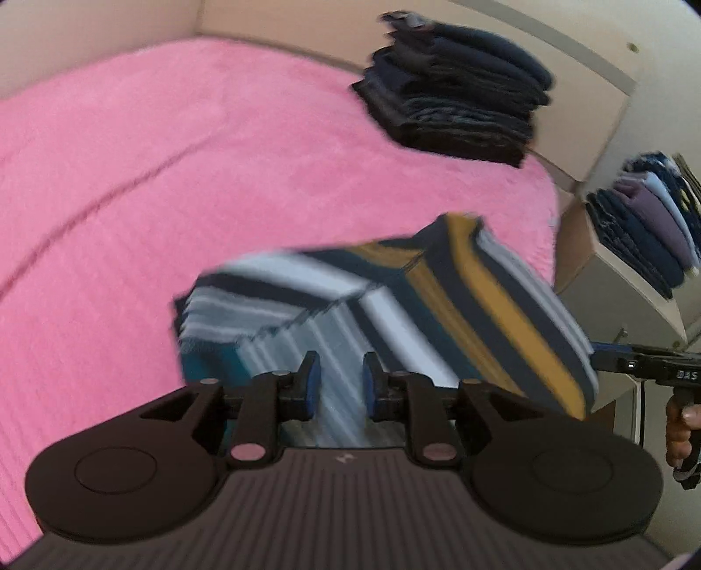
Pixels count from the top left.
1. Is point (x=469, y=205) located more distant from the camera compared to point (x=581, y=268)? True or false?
False.
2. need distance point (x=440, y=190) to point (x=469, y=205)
4.8 cm.
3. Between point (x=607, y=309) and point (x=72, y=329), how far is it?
92.4 cm.
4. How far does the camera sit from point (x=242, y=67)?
66.4 cm.
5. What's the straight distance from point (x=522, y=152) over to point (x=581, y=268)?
29.2 cm.
